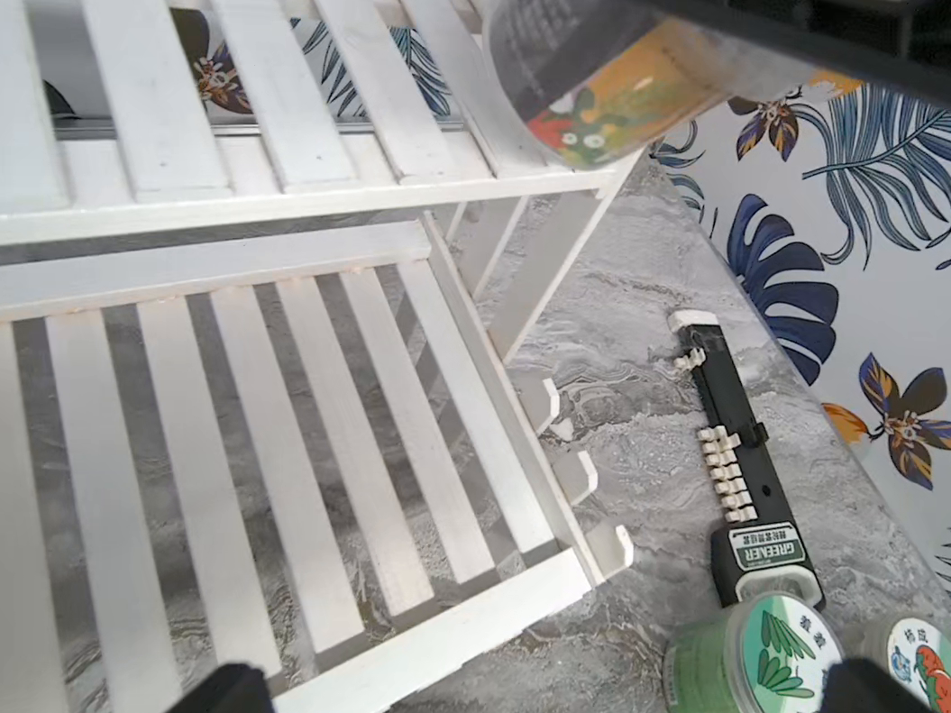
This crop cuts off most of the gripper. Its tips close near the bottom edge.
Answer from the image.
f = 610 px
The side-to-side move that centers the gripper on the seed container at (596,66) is 13mm to the right.
